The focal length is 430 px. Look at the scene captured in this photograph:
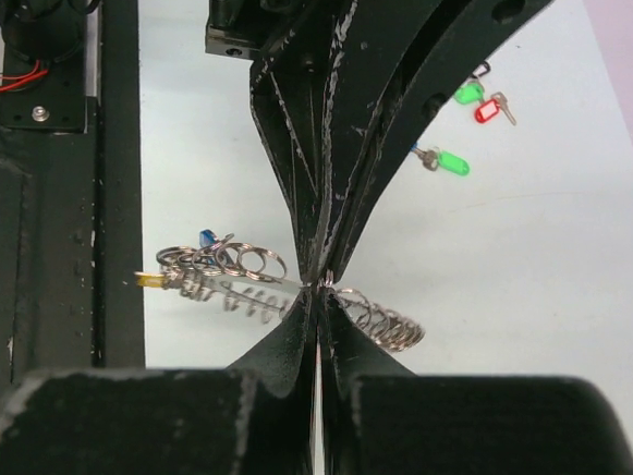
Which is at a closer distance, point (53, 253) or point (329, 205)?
point (329, 205)

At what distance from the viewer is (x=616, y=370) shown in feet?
1.691

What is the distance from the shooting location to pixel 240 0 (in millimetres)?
150

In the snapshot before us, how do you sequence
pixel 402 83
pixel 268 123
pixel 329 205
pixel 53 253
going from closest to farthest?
pixel 402 83 → pixel 329 205 → pixel 268 123 → pixel 53 253

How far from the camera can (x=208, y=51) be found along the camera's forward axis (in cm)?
16.3

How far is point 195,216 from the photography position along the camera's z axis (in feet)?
1.413

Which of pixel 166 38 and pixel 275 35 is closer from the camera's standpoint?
pixel 275 35

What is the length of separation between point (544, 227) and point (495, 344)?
0.180 meters

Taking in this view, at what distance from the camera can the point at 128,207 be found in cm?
41.7

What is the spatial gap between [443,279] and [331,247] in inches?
13.96

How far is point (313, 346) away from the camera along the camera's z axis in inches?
3.61

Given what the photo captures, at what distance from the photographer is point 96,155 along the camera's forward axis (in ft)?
1.370

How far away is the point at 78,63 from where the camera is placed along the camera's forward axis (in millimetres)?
431

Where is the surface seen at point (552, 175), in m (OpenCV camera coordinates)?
(0.327, -0.085, 0.582)

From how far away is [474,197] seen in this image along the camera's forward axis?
53.4 centimetres

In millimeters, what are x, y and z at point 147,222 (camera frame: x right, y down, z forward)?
(-165, -14, 417)

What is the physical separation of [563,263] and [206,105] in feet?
1.577

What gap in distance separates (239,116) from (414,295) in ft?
0.915

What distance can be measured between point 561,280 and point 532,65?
33.0cm

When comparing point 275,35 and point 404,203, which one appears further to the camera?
point 404,203

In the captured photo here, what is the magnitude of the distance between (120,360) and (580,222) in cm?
58.2

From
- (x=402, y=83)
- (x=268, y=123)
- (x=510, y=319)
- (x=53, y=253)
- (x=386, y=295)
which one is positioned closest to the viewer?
(x=402, y=83)

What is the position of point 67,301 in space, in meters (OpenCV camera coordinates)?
(-0.218, 0.056, 0.371)
